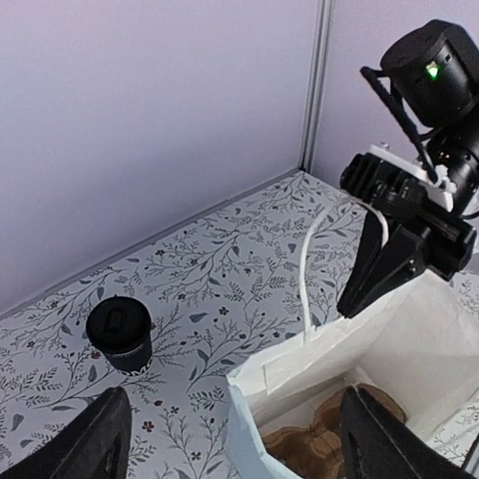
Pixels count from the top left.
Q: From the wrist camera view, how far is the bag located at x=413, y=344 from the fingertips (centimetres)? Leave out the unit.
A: 32.9
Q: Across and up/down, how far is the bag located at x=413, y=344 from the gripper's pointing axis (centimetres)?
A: 20.4 to the right, then 17.3 down
